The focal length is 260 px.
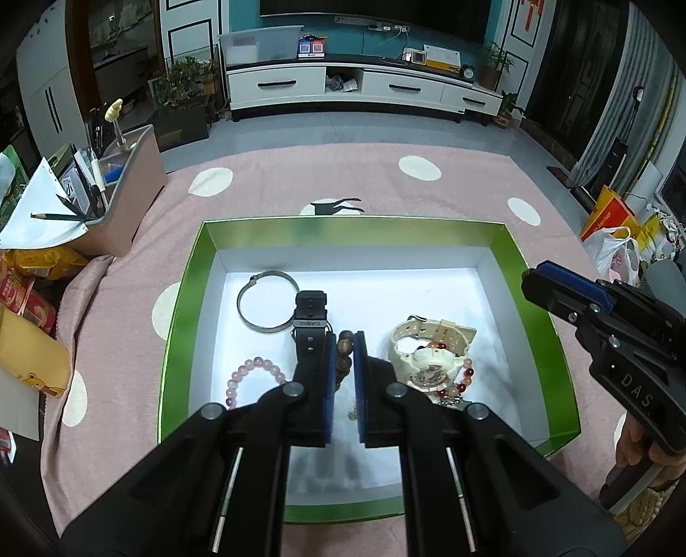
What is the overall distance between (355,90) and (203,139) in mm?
1026

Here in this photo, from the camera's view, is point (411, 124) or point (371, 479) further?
point (411, 124)

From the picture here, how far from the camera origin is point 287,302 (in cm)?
23.4

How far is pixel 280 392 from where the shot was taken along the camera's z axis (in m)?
0.078

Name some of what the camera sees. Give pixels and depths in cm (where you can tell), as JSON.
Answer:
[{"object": "black watch", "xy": [309, 316], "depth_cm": 16.5}, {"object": "metal bangle", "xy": [267, 306]}, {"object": "pencil tray", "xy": [115, 200]}, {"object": "pink bead bracelet", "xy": [253, 378]}, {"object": "brown bead bracelet", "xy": [344, 355]}, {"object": "red bead bracelet", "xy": [461, 386]}]

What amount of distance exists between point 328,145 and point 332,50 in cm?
167.7

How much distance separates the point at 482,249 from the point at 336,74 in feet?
5.612

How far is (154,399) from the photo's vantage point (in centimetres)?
16.8

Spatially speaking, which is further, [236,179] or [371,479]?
[236,179]

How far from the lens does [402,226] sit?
21.4 cm

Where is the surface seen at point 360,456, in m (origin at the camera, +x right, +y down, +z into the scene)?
(0.013, 0.139, 0.163)

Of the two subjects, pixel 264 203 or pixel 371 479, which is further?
pixel 264 203

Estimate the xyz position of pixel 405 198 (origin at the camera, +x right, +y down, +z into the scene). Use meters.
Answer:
(0.086, -0.100, 0.341)

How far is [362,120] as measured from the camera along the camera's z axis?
1493mm

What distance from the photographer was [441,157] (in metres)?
0.422

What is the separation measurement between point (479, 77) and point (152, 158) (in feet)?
7.865

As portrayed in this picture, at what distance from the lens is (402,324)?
210mm

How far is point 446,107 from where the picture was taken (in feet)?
5.177
